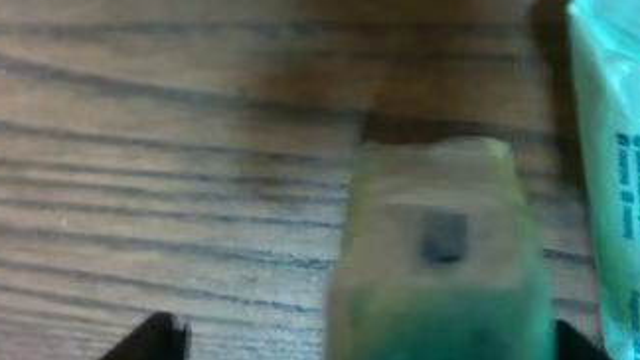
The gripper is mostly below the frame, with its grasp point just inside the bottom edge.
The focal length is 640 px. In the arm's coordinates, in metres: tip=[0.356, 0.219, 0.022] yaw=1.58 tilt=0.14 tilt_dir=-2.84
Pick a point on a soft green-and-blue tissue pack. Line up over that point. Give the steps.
Soft green-and-blue tissue pack: pixel (439, 343)
Spot straight below the gripper: (378, 350)
Offset right in the image ≈ 0.008 m
Offset up in the image ≈ 0.018 m
Image right, in the arm's axes = (cos(yaw), sin(yaw)) = (cos(1.58), sin(1.58)) = (-0.009, 1.000)
Image up, in the arm's axes = (-sin(yaw), cos(yaw)) = (-1.000, -0.009)
Move = offset right × image right + offset up × image up = 0.008 × (-0.009, 1.000) + 0.018 × (-1.000, -0.009) = (-0.018, 0.008) m
Target = tip + move = (0.356, 0.219) + (-0.018, 0.008) = (0.338, 0.227) m
Length of the move = √((-0.018)² + 0.008²) = 0.01970 m
Lined up before the move (within 0.02 m)? 0.01970 < 0.02, so yes
